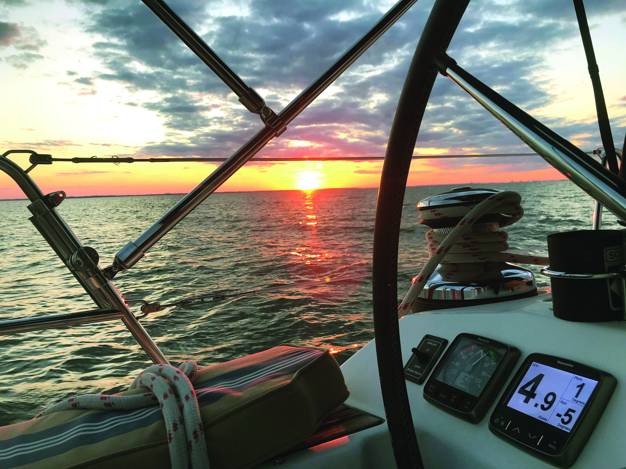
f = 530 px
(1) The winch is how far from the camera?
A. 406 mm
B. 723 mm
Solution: B.
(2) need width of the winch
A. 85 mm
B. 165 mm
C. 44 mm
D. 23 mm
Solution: B.
